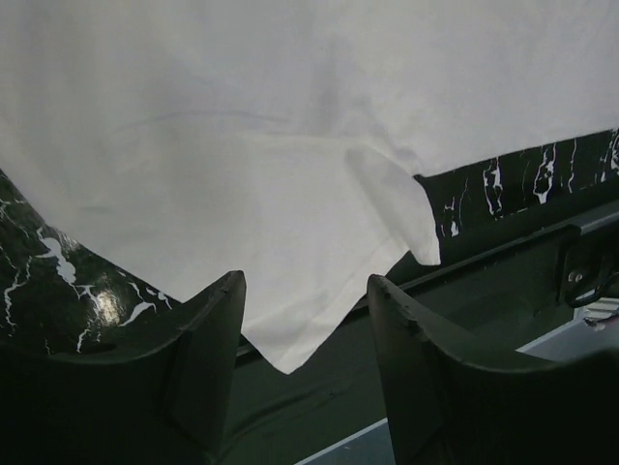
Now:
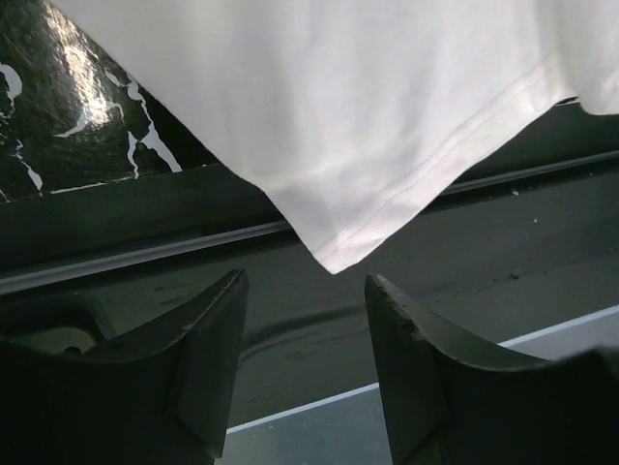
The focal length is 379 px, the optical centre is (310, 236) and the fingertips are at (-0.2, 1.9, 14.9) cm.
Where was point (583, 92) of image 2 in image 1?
[413, 248]
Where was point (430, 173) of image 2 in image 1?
[338, 304]
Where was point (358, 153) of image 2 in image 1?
[291, 301]
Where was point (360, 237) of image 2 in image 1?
[301, 349]
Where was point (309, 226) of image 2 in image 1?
[267, 346]
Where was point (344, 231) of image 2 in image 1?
[290, 346]
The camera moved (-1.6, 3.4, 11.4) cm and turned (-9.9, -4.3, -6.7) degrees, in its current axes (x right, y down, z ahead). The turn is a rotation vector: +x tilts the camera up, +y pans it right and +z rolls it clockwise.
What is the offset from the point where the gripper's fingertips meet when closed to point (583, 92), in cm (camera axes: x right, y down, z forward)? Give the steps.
Match in image 1: (413, 248)
Lens distortion: small
With the camera's turn undone = (413, 248) rotated by (9.9, 4.3, 6.7) degrees = (447, 196)
Parallax in x = 447 - 583 = -136 px
Pixels from centre = 447 - 310 = 137 px
Depth = (focal length * move right - pixels from centre * move ahead) / parallax = (379 * (-1.6) - 137 * 11.4) / (-136) = (-606.4 - 1561.8) / (-136) = -2168.2 / (-136) = 15.9 cm
Right of the camera ≈ 11.6 cm
Down from the camera ≈ -6.2 cm
From the fingertips = (right, down, depth) - fingertips = (11.6, -6.2, 15.9) - (-0.2, 1.9, 14.9) = (11.8, -8.1, 1.0) cm
Between the fingers? no
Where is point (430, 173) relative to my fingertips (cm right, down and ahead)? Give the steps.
Match in image 1: (338, 304)
Lens distortion: small
With the camera's turn undone = (338, 304) rotated by (9.9, 4.3, 6.7) degrees = (362, 243)
Parallax in y = 243 - 173 = 70 px
Pixels from centre = 243 - 236 = 7 px
Depth = (focal length * move down - pixels from centre * move ahead) / parallax = (379 * 3.4 - 7 * 11.4) / 70 = (1288.6 - 79.8) / 70 = 1208.8 / 70 = 17.3 cm
Right of the camera = (x - centre x) * depth / focal length = (430 - 310) * 17.3 / 379 = 5.5 cm
Down from the camera = (y - centre y) * depth / focal length = (173 - 236) * 17.3 / 379 = -2.9 cm
From the fingertips = (right, down, depth) - fingertips = (5.5, -2.9, 17.3) - (-0.2, 1.9, 14.9) = (5.7, -4.8, 2.4) cm
Between the fingers? no
